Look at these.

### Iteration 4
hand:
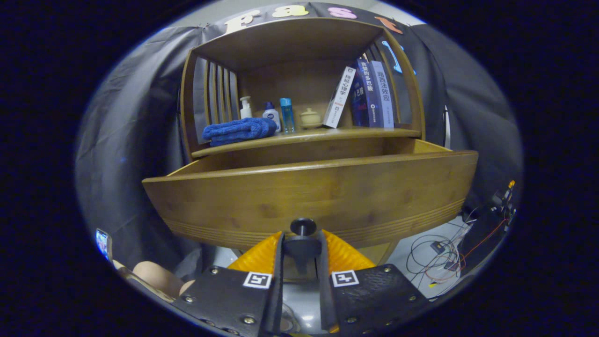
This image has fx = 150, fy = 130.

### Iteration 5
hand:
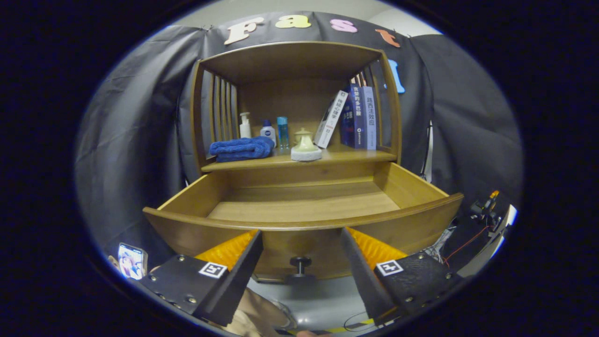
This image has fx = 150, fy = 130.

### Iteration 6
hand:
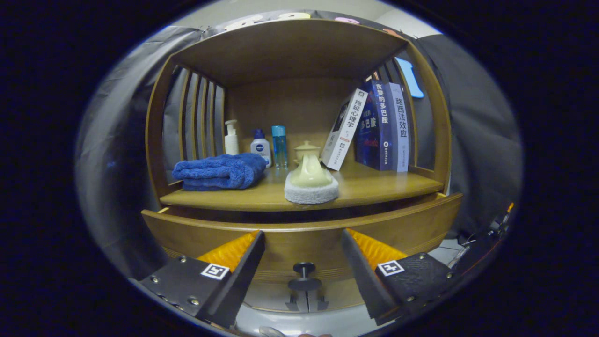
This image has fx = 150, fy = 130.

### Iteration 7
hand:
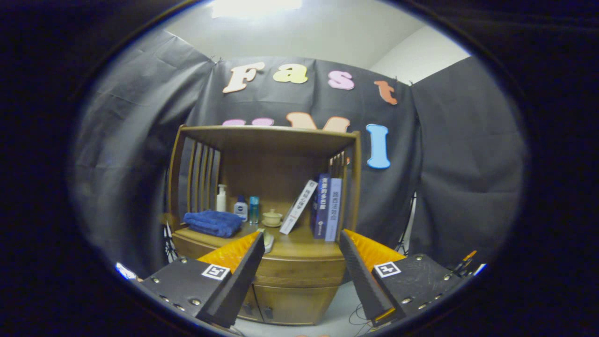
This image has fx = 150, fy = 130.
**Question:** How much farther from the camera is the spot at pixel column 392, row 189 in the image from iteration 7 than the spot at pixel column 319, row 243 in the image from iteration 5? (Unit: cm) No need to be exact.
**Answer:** 65 cm.

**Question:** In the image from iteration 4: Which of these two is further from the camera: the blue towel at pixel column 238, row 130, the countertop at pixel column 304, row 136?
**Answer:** The blue towel.

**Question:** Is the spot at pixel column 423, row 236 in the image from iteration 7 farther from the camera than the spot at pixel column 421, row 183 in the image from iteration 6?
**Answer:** Yes.

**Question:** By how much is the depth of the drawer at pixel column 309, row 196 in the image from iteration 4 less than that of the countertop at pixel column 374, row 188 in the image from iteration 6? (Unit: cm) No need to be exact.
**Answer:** 8 cm.

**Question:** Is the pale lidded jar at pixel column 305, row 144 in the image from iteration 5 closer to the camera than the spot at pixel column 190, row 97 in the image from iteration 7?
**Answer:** Yes.

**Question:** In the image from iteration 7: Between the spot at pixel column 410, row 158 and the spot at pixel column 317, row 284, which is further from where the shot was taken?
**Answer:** The spot at pixel column 410, row 158.

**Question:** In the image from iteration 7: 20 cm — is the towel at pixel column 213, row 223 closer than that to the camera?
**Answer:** No.

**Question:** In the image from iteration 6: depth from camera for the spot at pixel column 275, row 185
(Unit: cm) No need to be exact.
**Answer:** 28 cm.

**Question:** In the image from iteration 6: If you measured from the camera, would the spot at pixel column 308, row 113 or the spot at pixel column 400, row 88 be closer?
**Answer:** The spot at pixel column 400, row 88.

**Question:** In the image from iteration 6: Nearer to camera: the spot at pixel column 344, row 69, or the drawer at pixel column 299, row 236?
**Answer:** The drawer at pixel column 299, row 236.

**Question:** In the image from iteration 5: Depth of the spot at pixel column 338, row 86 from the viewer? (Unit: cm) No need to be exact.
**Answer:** 60 cm.

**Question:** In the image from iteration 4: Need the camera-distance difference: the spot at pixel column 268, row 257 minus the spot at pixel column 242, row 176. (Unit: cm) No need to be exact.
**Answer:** -5 cm.

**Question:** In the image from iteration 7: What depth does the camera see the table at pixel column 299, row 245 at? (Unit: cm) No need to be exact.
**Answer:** 44 cm.

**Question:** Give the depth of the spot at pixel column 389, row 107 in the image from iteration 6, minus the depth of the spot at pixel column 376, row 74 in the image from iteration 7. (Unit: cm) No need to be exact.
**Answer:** -64 cm.

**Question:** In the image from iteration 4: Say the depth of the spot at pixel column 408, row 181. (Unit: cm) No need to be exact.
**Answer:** 14 cm.

